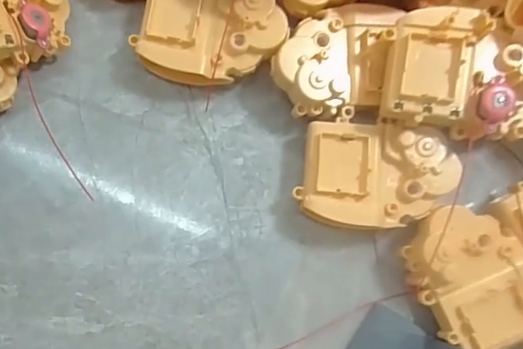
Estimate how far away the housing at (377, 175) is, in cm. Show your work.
Endpoints: (302, 175), (460, 179)
Actual size ≈ 10.7 cm
Size in the image = √((460 − 302)² + (179 − 175)²) = 158 px
Focal length ≈ 470 px
Depth = focal length × actual size / size in the image = 470 × 10.7 / 158 = 31.8 cm
